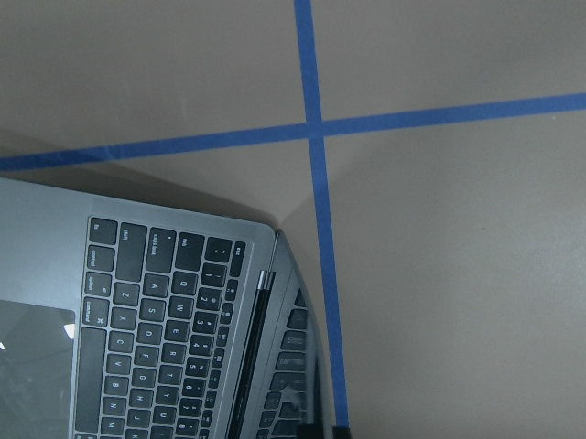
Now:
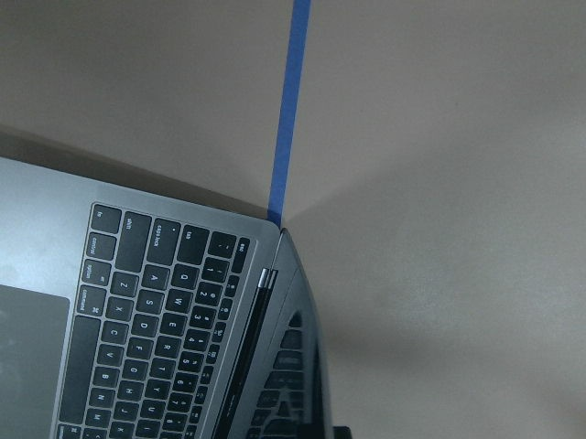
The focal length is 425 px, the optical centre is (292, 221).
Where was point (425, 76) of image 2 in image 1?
[446, 215]
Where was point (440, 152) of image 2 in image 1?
[477, 273]
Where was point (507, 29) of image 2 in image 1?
[517, 158]
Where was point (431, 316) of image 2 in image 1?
[504, 413]
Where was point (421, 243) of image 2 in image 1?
[478, 353]
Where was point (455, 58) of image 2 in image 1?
[471, 193]
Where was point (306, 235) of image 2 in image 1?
[367, 364]
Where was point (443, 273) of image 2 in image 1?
[506, 375]
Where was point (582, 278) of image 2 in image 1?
out of view
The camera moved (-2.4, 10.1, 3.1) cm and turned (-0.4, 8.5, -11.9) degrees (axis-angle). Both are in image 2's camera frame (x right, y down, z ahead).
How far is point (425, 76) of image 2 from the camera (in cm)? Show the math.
Same point in image 1: (446, 215)
Lens distortion: small
With the camera's turn undone = (446, 215) rotated by (0.4, -8.5, 11.9) degrees = (377, 237)
Parallax in y = 237 − 76 = 161 px
Pixels from centre = 237 − 221 = 16 px
Depth = (focal length × move down − pixels from centre × move ahead) ÷ parallax = (425 × 10.1 − 16 × 3.1) ÷ 161 = (4292.5 − 49.6) ÷ 161 = 4242.9 ÷ 161 = 26.4 cm
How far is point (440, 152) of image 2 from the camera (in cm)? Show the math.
Same point in image 1: (477, 273)
Lens distortion: small
With the camera's turn undone = (477, 273) rotated by (0.4, -8.5, 11.9) degrees = (393, 296)
Parallax in y = 296 − 152 = 144 px
Pixels from centre = 296 − 221 = 75 px
Depth = (focal length × move down − pixels from centre × move ahead) ÷ parallax = (425 × 10.1 − 75 × 3.1) ÷ 144 = (4292.5 − 232.5) ÷ 144 = 4060 ÷ 144 = 28.2 cm
